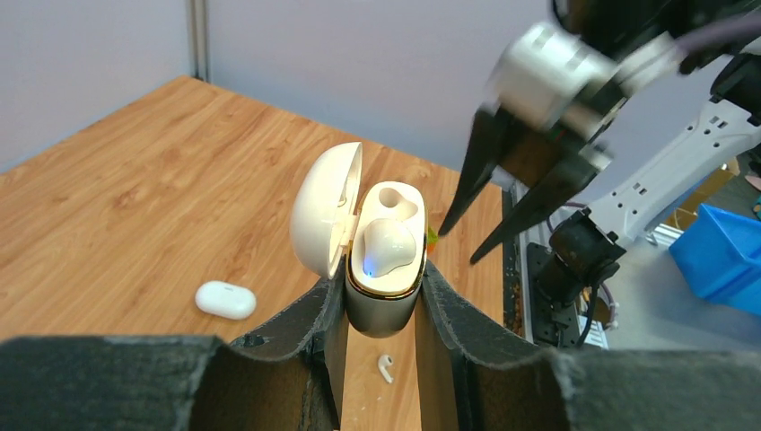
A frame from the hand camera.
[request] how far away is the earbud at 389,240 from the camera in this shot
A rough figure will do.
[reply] about 11 cm
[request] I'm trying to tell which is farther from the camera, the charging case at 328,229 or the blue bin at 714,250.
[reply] the blue bin
